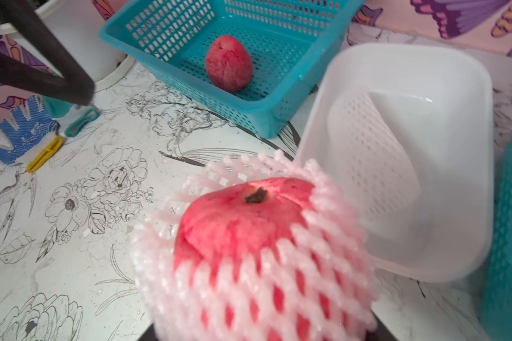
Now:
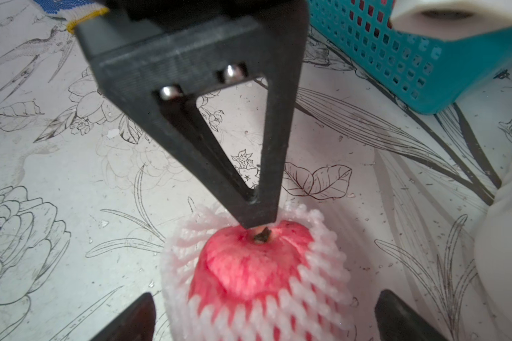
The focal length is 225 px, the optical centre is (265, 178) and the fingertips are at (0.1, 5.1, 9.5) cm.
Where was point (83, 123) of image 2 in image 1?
[64, 234]
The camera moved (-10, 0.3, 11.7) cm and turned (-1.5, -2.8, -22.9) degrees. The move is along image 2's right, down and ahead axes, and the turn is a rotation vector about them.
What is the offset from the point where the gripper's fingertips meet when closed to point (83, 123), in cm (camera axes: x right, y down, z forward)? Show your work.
In image 1: (64, 234)
Lens distortion: small, but non-square pixels can throw off triangulation
Depth by eye ≈ 22.7 cm
Right of the camera ≈ -18.4 cm
Down from the camera ≈ -5.2 cm
From the fingertips = (right, down, depth) − fingertips = (-18.4, -5.2, 22.7) − (0.1, 5.1, 9.5) = (-18.5, -10.3, 13.2) cm
Between the fingers? no
